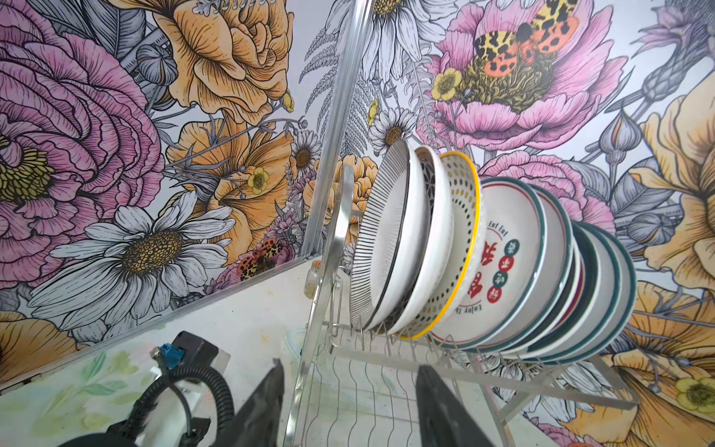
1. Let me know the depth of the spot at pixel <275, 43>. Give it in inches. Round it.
Around 19 inches.
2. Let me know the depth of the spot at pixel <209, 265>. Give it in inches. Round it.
Around 23 inches.
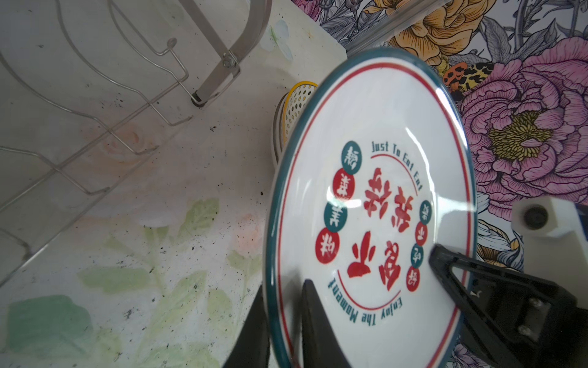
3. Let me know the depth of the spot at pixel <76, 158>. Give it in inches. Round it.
Around 6 inches.
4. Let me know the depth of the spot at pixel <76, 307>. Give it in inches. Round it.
Around 6 inches.
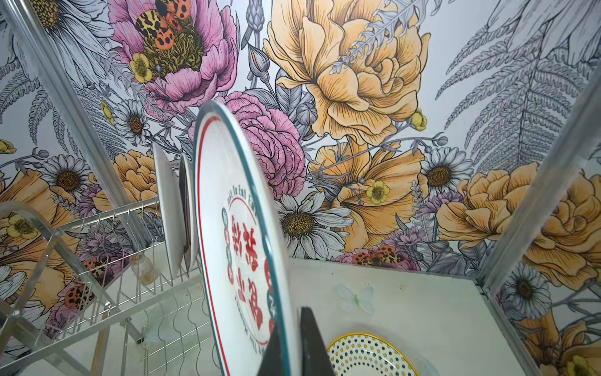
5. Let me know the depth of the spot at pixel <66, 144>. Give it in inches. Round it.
Around 23 inches.
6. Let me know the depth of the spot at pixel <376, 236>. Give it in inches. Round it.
Around 25 inches.
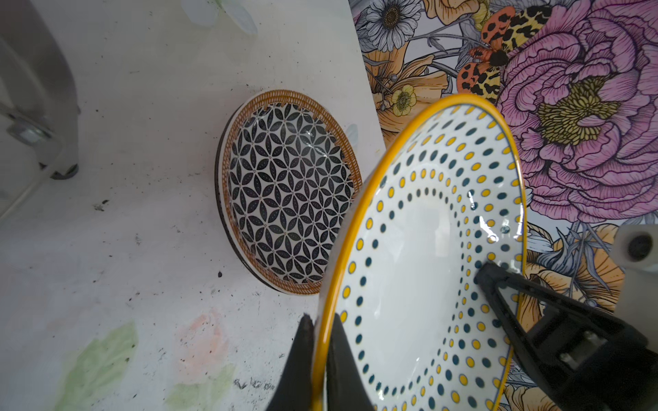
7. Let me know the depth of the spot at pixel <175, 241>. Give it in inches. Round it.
Around 7 inches.
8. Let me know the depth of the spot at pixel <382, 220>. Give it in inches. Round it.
Around 5 inches.
